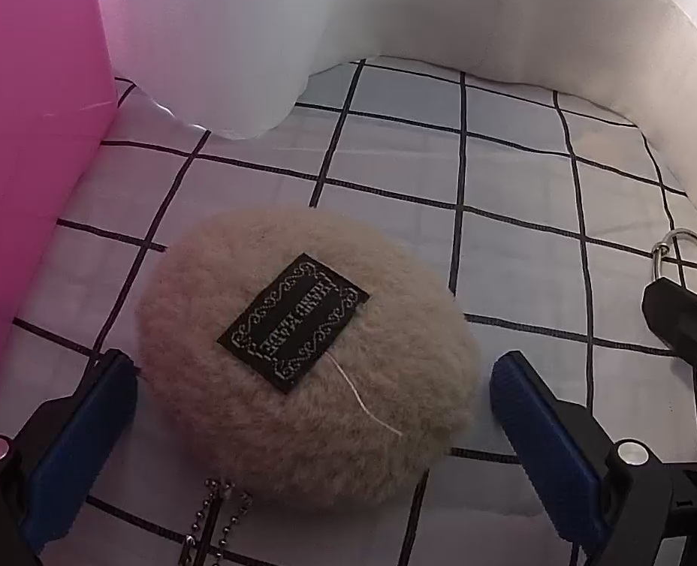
Q: Find the real distance, not the image one, between the spot at pixel (375, 29) and the spot at pixel (236, 106).
[A] 3.1in [B] 2.0in
A: A
Q: Along the viewing direction, how far away is the spot at pixel (536, 93)?
[A] 5.3in [B] 3.7in [C] 7.5in
A: C
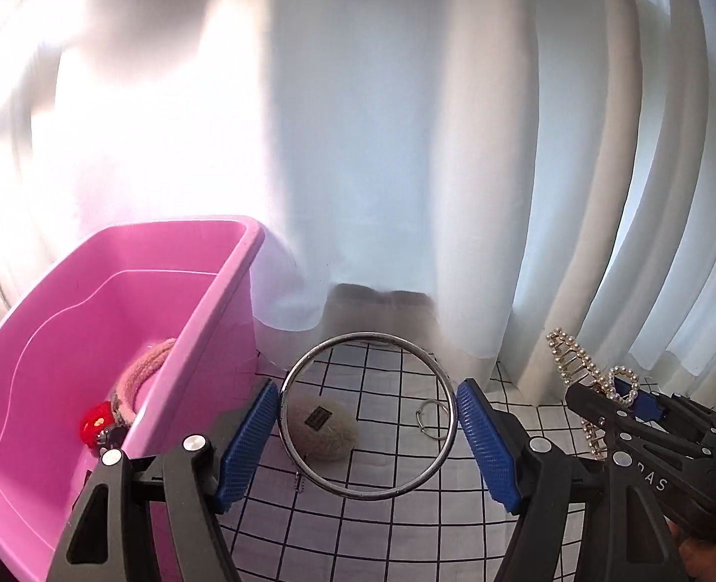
Q: Find the real distance, not the image one, between the spot at pixel (325, 215) and the spot at pixel (442, 350).
[A] 8.6in [B] 16.3in [C] 30.7in [D] 57.9in
A: A
Q: Along the viewing direction, how far away is the spot at pixel (133, 360)?
[A] 2.8in [B] 6.1in [C] 1.3in [D] 13.5in
A: D
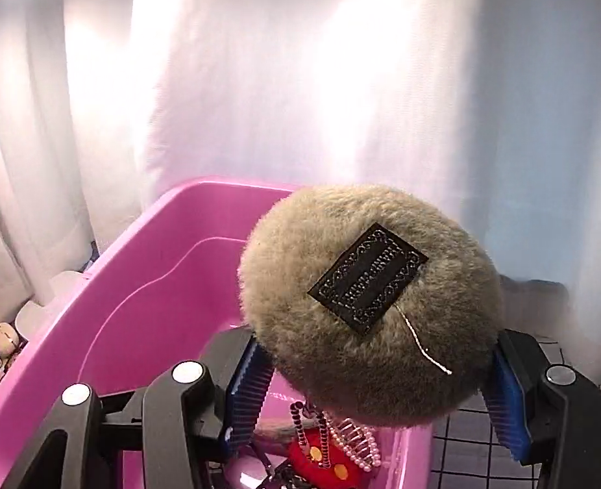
Q: Find the real distance, not the image one, between the spot at pixel (287, 253) and the spot at pixel (275, 123).
[A] 7.5in [B] 11.7in [C] 4.8in
A: B
Q: Along the viewing direction, how far away is the spot at pixel (590, 143)?
[A] 17.3in [B] 11.0in
A: B
